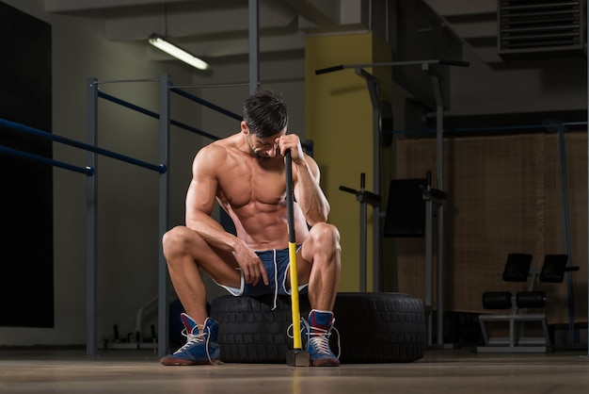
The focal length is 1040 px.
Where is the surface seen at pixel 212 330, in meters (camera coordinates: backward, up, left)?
(-3.55, -0.46, 0.28)

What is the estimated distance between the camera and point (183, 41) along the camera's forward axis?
9805 millimetres

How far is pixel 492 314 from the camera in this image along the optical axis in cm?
788

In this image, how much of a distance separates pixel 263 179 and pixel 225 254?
307 mm

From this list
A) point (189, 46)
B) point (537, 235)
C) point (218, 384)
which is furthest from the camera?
point (189, 46)

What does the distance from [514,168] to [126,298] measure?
11.5 ft

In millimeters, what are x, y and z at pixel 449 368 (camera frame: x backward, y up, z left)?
(-3238, -533, -483)

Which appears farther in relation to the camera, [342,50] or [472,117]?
[472,117]

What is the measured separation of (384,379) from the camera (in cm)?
236

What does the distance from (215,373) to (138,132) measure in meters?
6.76

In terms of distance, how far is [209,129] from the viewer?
34.4ft

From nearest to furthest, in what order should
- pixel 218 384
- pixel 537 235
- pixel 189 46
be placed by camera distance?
pixel 218 384, pixel 537 235, pixel 189 46

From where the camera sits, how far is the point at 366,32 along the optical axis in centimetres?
863

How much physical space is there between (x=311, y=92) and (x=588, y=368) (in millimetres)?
5824

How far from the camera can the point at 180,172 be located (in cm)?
1008

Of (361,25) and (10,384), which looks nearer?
(10,384)

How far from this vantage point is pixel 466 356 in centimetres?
537

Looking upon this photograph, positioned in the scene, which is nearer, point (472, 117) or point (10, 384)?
point (10, 384)

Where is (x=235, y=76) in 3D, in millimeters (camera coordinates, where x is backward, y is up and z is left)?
(-10367, 1198, 587)

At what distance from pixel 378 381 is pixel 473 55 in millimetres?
9246

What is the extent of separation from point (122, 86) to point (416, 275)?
3.03 meters

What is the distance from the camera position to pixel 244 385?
2.13 metres

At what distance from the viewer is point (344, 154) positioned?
868 centimetres
